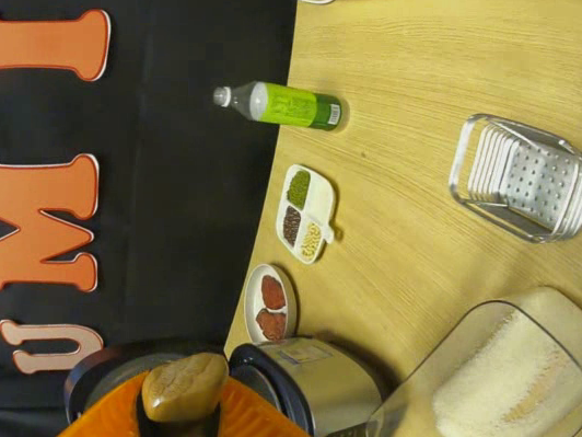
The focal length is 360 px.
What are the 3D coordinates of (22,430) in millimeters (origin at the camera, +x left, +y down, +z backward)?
(802, 840, -698)

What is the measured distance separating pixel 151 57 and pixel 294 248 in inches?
19.06

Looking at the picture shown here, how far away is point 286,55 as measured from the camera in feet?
2.226

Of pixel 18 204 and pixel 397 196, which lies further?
pixel 18 204

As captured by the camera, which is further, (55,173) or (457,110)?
(55,173)

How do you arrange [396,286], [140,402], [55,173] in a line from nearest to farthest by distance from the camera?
[140,402]
[396,286]
[55,173]

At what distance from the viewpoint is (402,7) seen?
0.368 meters

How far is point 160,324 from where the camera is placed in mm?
847

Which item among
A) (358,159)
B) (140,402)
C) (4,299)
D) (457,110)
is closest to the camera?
(140,402)

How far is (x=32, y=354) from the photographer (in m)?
0.719

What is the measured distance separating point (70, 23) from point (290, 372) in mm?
717

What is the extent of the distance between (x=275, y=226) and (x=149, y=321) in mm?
443

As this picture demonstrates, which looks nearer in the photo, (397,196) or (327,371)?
(327,371)

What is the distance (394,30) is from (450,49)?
107 mm

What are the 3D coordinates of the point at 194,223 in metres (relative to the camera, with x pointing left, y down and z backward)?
(0.214, 0.014, -0.755)

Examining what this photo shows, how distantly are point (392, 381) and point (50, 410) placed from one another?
113.3cm

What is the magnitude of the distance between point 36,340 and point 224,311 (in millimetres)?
538

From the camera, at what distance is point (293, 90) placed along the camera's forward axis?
0.465m

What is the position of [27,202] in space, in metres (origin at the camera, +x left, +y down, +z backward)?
(0.513, -0.038, -0.547)

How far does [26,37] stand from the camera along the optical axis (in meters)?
0.420

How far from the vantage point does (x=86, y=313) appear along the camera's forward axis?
73.2 cm

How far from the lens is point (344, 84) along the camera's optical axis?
0.516 metres

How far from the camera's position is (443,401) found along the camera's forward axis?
12.02 inches
